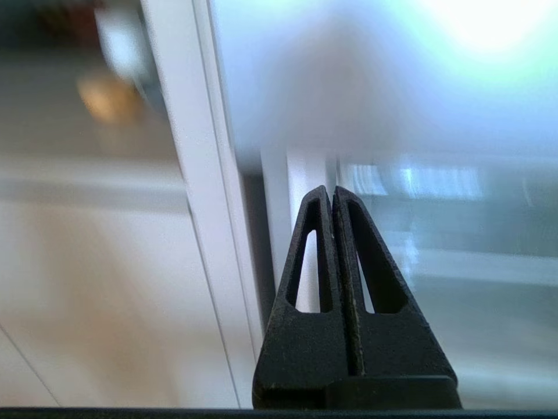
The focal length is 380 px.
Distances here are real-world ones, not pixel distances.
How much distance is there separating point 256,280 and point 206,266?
0.231 ft

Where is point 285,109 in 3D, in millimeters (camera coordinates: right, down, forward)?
(6, -74, 280)

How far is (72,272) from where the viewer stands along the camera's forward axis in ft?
1.909

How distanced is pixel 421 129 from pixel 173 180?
289mm

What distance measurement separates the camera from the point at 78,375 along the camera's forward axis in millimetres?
776

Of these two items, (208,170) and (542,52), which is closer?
(542,52)

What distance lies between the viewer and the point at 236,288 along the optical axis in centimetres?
54.3

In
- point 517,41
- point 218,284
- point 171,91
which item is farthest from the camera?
point 218,284

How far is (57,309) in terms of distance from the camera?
0.647 meters

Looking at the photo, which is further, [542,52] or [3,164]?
[3,164]

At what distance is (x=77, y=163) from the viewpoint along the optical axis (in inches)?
17.87

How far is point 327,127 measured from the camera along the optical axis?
283 millimetres

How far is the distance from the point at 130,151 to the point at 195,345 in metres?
0.353

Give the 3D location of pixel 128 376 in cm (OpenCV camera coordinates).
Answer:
(-29.1, 32.5, 74.4)

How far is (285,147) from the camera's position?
299 millimetres

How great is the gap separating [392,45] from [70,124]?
47.2cm

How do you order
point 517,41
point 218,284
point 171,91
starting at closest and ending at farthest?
point 517,41
point 171,91
point 218,284

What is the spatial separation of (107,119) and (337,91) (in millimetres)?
404

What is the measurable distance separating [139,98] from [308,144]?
15.99 inches

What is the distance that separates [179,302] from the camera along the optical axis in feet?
1.901

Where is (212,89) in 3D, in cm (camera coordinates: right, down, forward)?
(-6.3, -11.4, 36.4)

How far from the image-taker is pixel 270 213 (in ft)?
1.366

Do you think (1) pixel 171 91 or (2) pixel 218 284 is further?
(2) pixel 218 284
